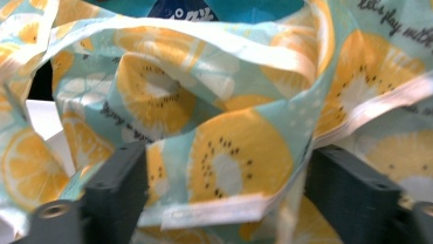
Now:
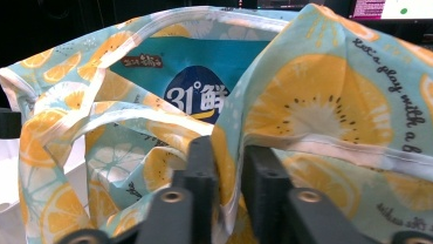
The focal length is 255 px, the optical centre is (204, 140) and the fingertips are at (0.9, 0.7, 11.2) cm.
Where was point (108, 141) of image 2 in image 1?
[78, 73]
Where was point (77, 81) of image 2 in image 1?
[30, 12]
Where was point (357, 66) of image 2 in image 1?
out of view
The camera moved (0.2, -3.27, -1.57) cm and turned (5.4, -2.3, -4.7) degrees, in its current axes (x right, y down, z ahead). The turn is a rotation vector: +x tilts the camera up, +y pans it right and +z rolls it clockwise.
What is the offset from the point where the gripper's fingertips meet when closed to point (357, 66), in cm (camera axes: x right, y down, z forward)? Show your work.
In image 1: out of view, so can't triangulate
Depth by eye ≈ 8.7 cm
Right of the camera = (x - centre x) · depth / focal length = (357 - 204) · 8.7 / 255 = 5.2 cm
Down from the camera = (y - centre y) · depth / focal length = (66 - 140) · 8.7 / 255 = -2.5 cm
From the fingertips = (right, down, depth) - fingertips = (5.2, -2.5, 8.7) - (0.9, 0.7, 11.2) = (4.3, -3.2, -2.5) cm
Would the fingertips close on that exact spot? no
